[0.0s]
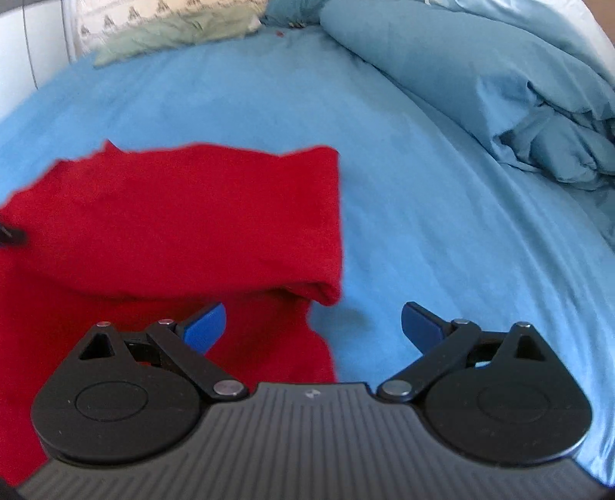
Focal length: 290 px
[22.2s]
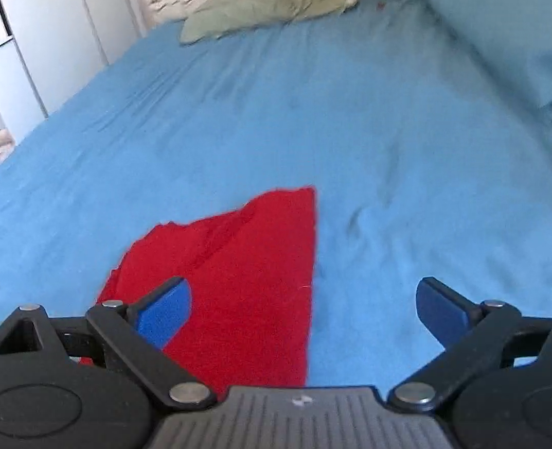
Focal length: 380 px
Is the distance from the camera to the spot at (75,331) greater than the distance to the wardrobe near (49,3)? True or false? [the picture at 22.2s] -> false
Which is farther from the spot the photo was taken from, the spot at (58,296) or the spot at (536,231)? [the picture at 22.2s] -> The spot at (58,296) is the farther one.
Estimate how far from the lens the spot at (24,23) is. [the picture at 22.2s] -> Roughly 104.4 centimeters.
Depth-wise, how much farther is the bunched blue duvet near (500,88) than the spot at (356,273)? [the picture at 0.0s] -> Estimated 7.4 centimeters.
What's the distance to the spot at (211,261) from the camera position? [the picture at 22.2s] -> Depth: 41.0 centimeters.
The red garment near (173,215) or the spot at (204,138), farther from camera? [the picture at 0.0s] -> The spot at (204,138) sits farther back.
